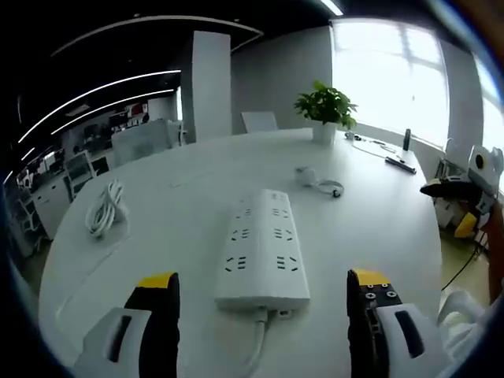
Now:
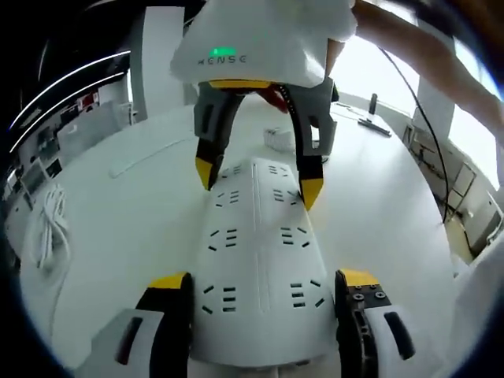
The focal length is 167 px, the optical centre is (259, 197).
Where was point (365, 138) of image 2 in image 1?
[388, 176]
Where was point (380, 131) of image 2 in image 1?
[405, 169]
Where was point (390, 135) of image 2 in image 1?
[414, 172]
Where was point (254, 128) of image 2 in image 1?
[289, 165]
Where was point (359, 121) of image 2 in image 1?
[386, 159]
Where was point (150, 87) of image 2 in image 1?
[200, 111]
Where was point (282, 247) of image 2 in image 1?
[282, 242]
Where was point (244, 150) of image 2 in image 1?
[277, 182]
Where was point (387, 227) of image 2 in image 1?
[376, 248]
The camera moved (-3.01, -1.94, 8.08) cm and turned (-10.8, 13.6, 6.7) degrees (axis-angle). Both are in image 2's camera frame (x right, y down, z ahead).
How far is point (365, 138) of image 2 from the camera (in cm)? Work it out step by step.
In image 1: (388, 176)
Lens distortion: too large to triangulate
Estimated depth: about 42.2 cm
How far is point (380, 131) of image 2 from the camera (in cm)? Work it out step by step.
In image 1: (405, 169)
Lens distortion: too large to triangulate
Estimated depth: about 54.1 cm
